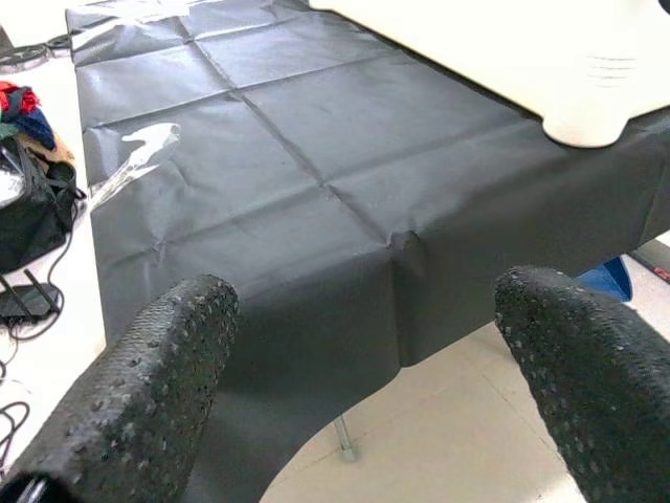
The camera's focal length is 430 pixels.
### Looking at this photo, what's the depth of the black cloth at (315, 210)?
About 300 mm from the camera.

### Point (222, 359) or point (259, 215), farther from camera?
I'd go with point (259, 215).

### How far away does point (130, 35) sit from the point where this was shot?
Looks like 610 mm.

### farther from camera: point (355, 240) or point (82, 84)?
Point (82, 84) is the farther one.

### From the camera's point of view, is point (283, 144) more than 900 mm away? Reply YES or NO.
NO.

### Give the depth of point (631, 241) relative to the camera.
Depth: 387 mm.

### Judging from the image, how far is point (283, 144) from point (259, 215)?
roughly 96 mm

